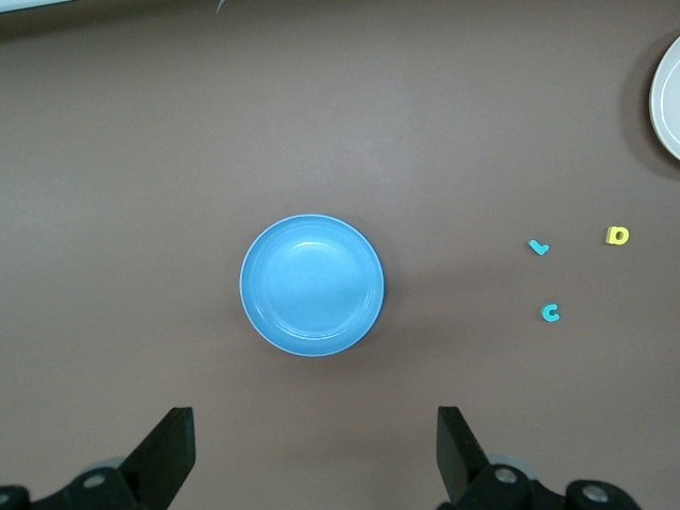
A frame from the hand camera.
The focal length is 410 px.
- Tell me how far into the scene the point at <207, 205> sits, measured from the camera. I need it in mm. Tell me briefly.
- Roughly 579 mm from the viewpoint.
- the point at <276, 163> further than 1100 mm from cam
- No.
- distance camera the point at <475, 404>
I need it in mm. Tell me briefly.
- It's 595 mm away.
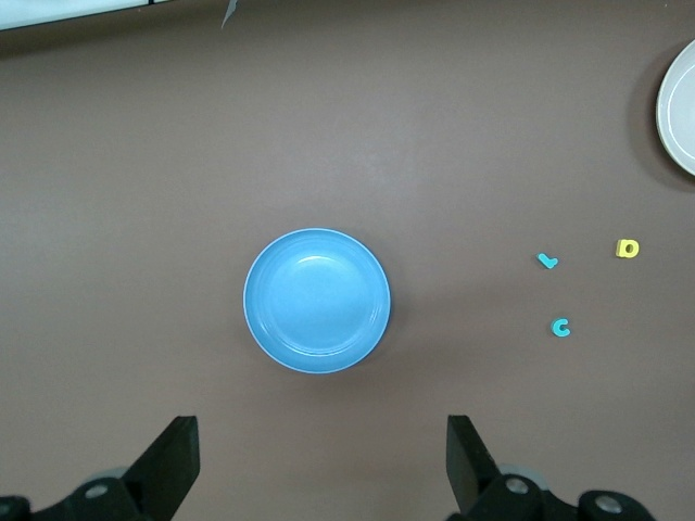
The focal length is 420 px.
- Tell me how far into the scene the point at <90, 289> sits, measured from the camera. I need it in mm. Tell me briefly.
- Roughly 600 mm from the viewpoint.
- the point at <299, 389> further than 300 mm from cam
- Yes.
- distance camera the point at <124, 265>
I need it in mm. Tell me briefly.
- It's 595 mm away.
